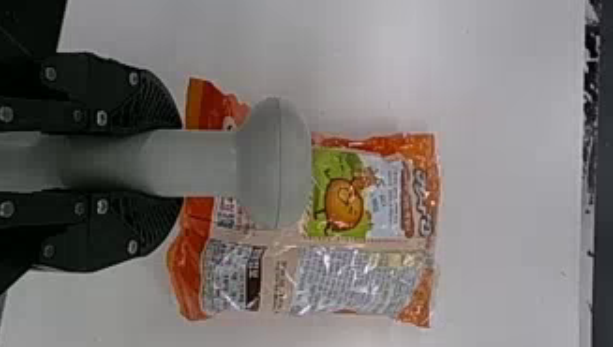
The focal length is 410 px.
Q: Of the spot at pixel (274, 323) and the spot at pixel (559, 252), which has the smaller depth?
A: The spot at pixel (274, 323).
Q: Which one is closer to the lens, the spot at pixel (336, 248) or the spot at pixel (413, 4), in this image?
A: The spot at pixel (336, 248).
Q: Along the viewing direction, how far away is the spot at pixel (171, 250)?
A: Roughly 28.4 cm.
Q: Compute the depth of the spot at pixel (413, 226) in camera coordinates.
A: Roughly 32.5 cm.
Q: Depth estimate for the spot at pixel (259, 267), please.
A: Roughly 26.9 cm.
